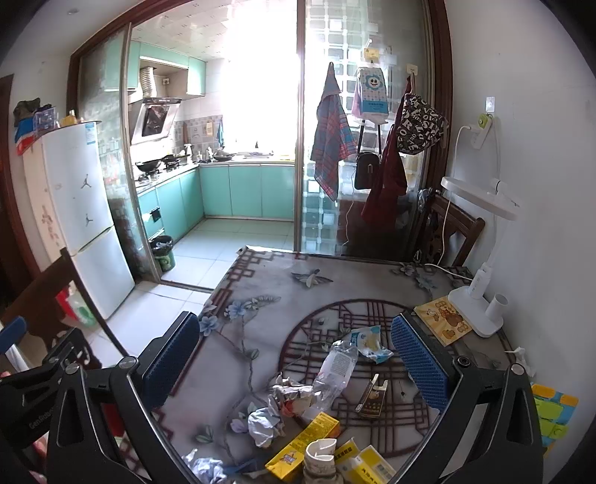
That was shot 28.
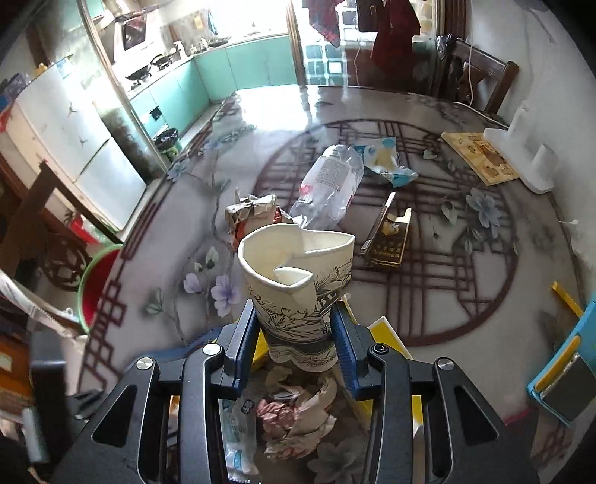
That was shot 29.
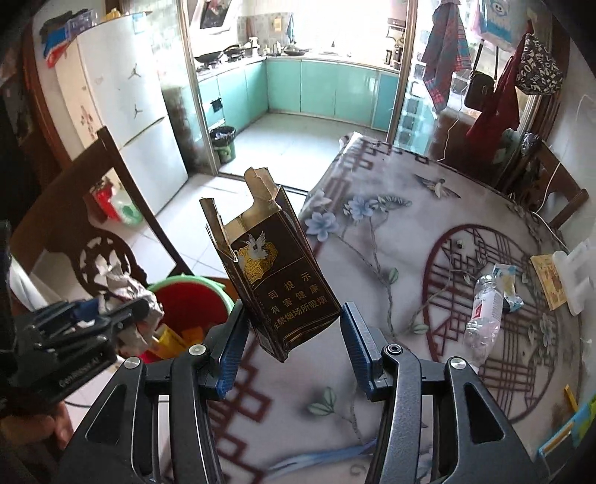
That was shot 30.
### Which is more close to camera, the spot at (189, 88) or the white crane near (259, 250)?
The white crane near (259, 250).

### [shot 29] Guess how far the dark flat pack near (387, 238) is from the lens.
24.6 cm.

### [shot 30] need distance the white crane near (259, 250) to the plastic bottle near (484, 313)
33.2 cm.

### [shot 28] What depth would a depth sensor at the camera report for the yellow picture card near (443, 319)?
50.7 cm.

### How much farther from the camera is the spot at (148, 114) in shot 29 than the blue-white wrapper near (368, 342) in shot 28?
105.0 cm.

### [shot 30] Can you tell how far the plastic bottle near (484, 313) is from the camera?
23.2 cm.

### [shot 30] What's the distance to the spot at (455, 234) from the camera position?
38.4 cm.

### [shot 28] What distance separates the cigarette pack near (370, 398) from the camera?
33.8 cm.

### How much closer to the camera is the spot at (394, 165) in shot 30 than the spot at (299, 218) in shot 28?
77.4 cm.

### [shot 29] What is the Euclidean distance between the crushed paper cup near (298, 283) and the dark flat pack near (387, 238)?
19.0 cm.

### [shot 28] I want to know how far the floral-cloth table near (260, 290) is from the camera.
63.8 cm.

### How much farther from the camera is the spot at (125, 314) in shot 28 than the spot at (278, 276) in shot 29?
128.2 cm.

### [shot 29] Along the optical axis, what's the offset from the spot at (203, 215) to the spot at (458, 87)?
22.8 cm.

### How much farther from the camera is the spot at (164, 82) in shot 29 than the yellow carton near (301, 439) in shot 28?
131.2 cm.

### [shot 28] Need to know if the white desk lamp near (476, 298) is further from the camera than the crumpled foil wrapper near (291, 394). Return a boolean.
True

